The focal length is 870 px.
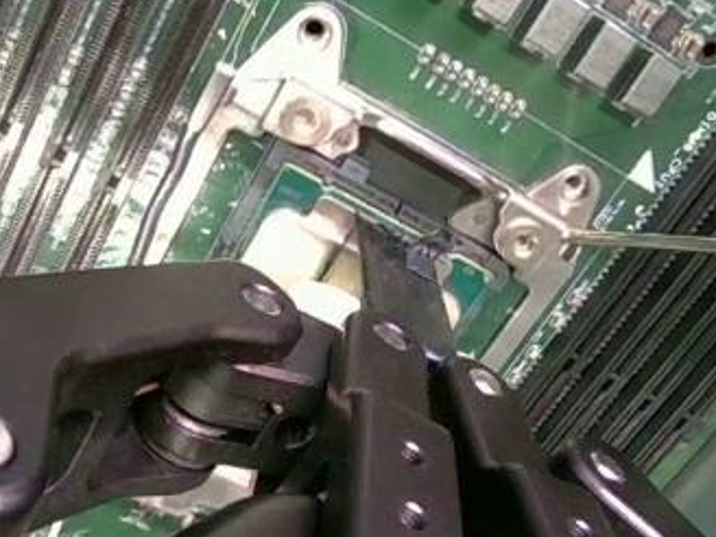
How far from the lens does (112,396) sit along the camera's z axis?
95mm

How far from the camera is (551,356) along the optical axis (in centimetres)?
17.8

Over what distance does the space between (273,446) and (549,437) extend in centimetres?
8.7

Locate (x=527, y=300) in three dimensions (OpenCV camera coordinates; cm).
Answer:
(3.3, 0.6, 17.1)

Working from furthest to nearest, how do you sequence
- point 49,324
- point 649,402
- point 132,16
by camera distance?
point 649,402 → point 132,16 → point 49,324

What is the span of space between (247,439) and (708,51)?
0.107m

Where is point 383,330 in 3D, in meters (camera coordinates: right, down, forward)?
(0.004, 0.009, 0.124)

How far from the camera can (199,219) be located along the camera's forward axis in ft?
0.519

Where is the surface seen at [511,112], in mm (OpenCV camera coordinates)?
(27, -27, 158)

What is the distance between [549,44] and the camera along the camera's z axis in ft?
0.484

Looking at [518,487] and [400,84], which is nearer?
[518,487]

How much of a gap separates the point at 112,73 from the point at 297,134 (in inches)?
1.30

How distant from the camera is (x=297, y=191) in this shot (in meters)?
0.155

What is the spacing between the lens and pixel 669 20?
0.154 metres

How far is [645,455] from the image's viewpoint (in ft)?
0.622

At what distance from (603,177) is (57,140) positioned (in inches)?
3.89

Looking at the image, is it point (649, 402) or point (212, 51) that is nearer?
point (212, 51)

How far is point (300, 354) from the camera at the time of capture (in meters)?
0.118

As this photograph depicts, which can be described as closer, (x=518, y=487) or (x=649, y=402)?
(x=518, y=487)

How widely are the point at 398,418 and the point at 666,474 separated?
117 mm

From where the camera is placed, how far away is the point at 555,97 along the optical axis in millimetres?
157

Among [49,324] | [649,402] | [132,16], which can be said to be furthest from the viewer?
[649,402]

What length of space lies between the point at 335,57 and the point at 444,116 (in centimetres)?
2.2
